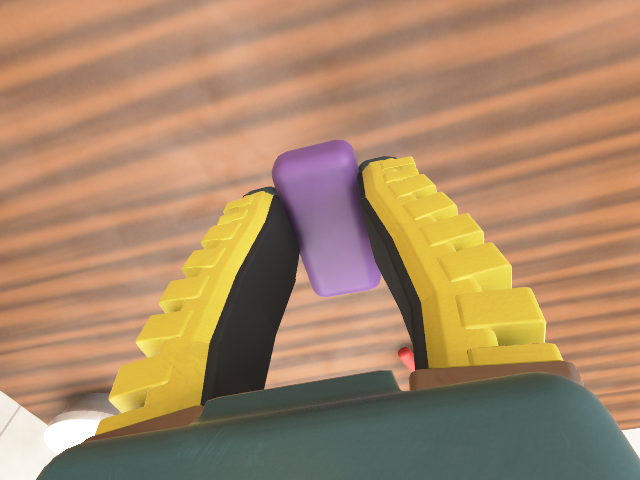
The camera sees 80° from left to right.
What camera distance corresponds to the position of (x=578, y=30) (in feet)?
0.595

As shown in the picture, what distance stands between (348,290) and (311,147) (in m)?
0.060

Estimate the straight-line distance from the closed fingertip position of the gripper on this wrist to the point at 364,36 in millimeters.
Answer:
100

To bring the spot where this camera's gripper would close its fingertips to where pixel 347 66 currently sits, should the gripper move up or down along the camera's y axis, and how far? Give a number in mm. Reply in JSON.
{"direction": "up", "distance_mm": 77}

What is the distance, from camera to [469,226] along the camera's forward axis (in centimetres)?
8.7

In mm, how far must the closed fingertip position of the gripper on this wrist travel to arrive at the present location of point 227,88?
103

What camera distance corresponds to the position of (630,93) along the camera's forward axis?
19.8 centimetres

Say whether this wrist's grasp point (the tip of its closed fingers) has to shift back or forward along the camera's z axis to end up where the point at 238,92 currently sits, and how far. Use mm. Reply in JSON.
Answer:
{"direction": "forward", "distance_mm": 59}

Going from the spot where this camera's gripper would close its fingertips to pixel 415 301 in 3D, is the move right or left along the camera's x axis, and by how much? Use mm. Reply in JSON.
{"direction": "right", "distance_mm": 17}

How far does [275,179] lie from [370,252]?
46mm

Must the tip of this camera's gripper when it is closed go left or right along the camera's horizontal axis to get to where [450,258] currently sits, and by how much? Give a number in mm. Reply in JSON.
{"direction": "right", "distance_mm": 25}

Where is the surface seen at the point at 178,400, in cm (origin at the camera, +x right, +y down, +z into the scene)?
(-2.7, 3.0, 7.2)

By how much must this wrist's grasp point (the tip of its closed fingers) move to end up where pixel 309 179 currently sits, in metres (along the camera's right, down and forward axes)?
(-0.006, -0.011, -0.013)

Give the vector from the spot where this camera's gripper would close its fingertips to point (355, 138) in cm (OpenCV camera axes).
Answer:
(1.7, -4.7, 7.3)

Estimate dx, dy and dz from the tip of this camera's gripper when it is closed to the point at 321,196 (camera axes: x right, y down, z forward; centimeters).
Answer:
(-0.2, -0.6, -0.9)

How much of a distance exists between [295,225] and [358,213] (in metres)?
0.023

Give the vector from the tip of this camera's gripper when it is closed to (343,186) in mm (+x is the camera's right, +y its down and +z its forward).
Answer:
(6, -9, -11)

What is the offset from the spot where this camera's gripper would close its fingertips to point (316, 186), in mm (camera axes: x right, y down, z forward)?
(-3, -9, -11)

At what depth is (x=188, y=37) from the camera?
0.185 m

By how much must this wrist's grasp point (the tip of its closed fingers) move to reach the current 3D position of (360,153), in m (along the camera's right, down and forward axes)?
(0.021, -0.040, 0.078)
